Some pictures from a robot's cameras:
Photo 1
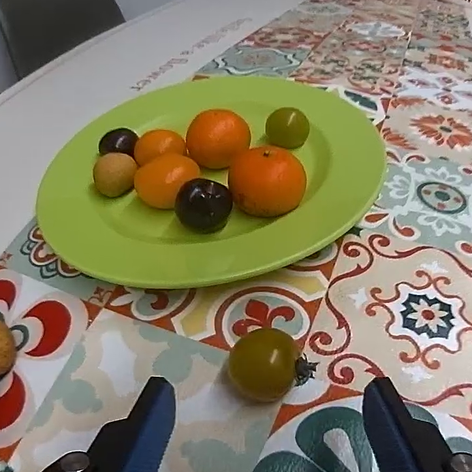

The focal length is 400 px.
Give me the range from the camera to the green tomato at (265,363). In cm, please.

about 14.0 cm

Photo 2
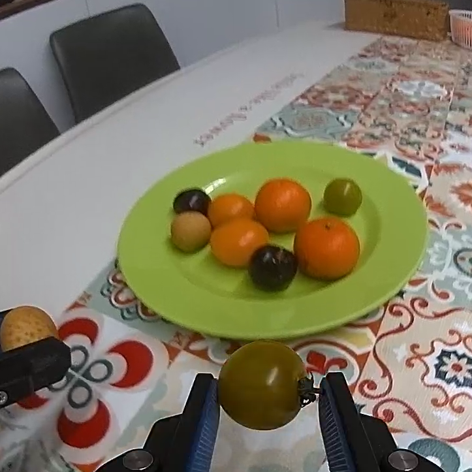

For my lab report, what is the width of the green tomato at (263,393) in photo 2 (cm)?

about 2.8 cm

